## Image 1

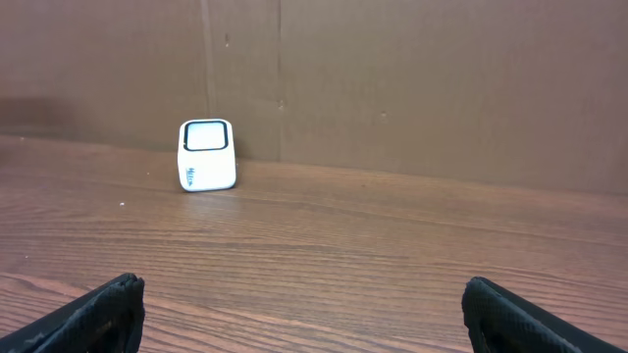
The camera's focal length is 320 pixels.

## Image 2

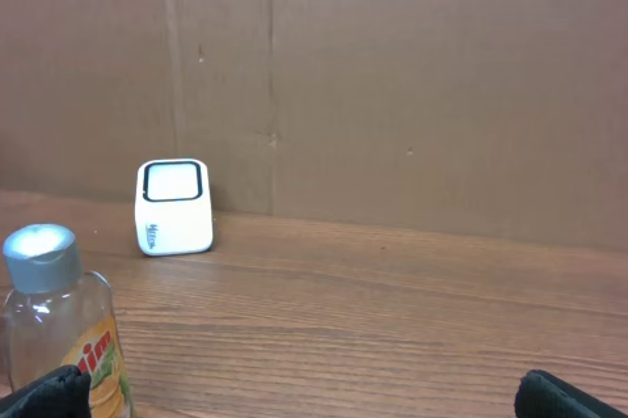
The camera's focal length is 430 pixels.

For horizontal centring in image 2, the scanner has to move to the right.
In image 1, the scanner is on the left.
